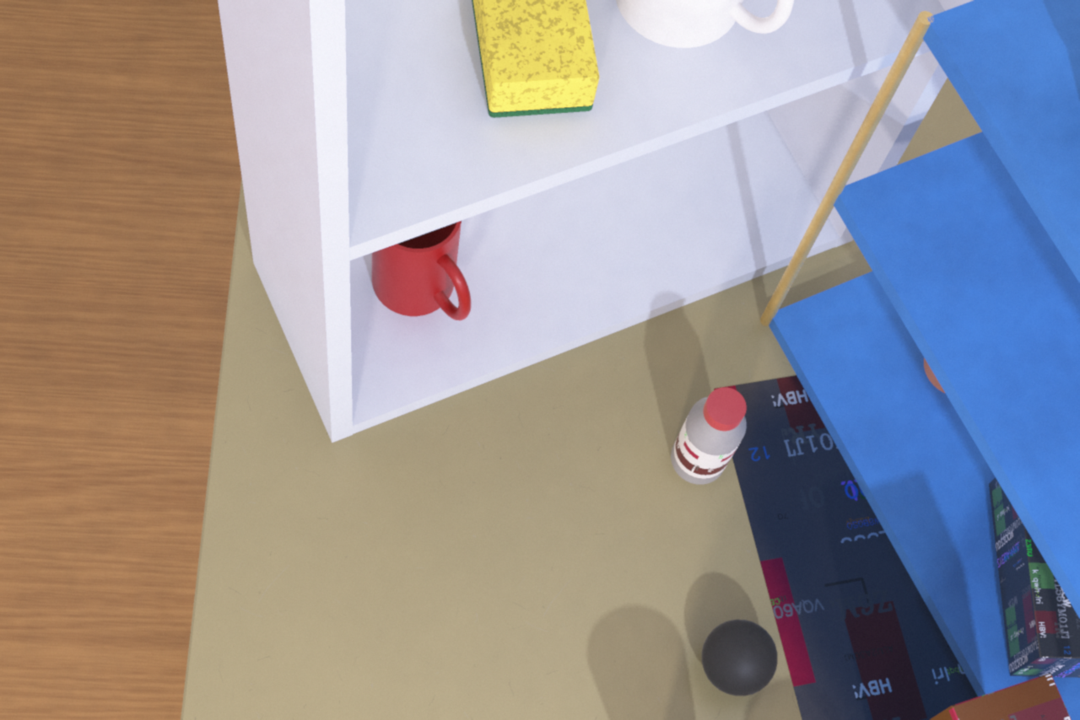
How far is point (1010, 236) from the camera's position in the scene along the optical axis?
1.19m

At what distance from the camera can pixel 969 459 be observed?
4.418 ft

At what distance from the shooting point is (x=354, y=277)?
4.447ft

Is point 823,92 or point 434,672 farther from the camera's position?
point 823,92

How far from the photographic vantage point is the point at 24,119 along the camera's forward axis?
246.7cm

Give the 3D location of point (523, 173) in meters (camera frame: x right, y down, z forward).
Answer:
(-0.010, -0.118, 1.058)

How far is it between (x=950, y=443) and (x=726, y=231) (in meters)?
0.25

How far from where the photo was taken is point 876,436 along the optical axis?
1.35 m

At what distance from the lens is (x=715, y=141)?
144.0cm

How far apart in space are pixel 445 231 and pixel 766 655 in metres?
0.41

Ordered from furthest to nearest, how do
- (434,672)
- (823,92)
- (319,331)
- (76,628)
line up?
1. (76,628)
2. (823,92)
3. (434,672)
4. (319,331)

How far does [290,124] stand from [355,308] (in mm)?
404

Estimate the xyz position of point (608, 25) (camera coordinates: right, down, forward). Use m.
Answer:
(0.046, -0.222, 1.108)

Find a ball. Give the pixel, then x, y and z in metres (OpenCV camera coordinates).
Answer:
(739, 658), at (0.146, 0.218, 1.222)

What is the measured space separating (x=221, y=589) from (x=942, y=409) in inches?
23.30

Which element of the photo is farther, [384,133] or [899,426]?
[899,426]

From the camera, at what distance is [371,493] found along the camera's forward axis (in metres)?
1.30

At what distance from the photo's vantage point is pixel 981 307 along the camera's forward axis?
1163 mm
